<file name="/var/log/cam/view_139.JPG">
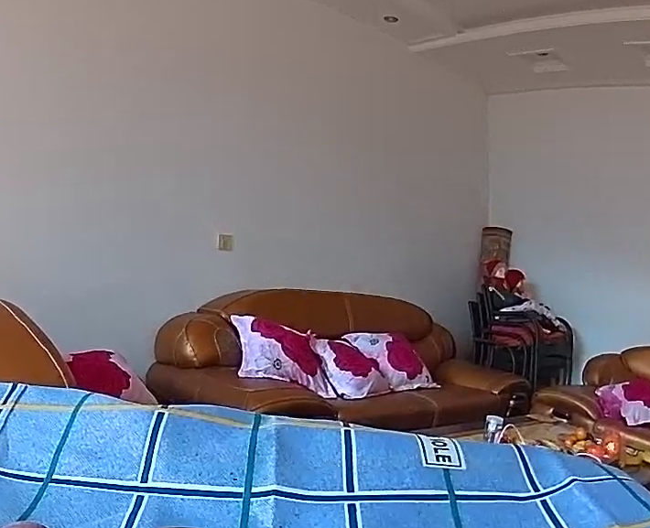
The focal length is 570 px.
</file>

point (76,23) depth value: 2.52 meters
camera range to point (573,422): 2.91 meters
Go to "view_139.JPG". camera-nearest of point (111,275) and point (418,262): point (111,275)
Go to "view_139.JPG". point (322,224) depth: 3.52 meters
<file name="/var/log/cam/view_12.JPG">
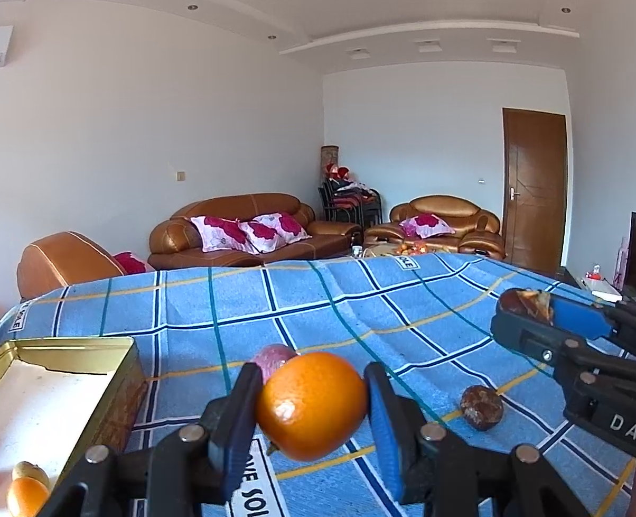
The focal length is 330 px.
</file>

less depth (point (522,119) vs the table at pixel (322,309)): the table at pixel (322,309)
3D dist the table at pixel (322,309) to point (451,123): 4.17 meters
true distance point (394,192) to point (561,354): 4.35 meters
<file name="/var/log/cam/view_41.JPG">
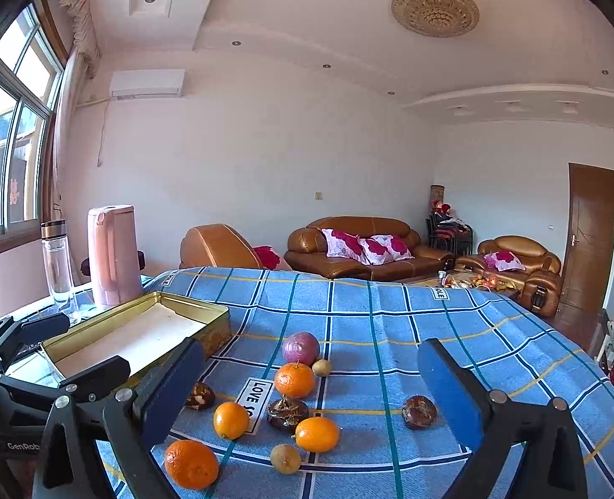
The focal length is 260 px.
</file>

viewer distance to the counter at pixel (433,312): 0.44 meters
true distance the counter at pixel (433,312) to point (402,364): 0.16 meters
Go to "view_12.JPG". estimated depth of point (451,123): 3.72 meters
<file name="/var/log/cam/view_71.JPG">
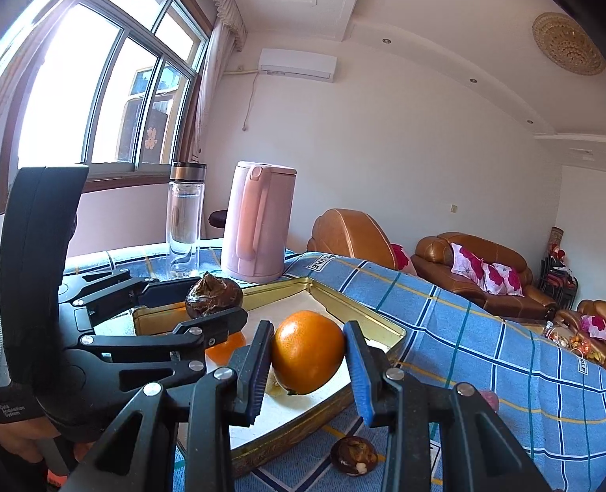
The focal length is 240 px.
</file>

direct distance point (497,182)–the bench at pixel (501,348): 3.24 meters
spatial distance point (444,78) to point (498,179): 1.47 meters
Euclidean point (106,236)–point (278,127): 1.89 meters
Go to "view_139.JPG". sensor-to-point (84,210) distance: 2.56 meters
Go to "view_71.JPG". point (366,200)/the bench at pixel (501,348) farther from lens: point (366,200)
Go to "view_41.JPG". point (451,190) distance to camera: 3.91 meters
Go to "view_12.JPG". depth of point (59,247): 1.05 meters
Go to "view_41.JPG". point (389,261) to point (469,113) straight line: 2.98 meters
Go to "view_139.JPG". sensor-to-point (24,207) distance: 2.36 meters
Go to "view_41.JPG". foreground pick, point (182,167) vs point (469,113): point (182,167)
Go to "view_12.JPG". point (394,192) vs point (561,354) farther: point (394,192)
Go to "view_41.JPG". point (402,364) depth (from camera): 0.33 meters
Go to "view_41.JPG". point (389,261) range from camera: 2.75 meters
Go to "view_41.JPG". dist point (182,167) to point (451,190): 4.11 meters
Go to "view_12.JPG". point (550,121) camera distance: 3.07 meters
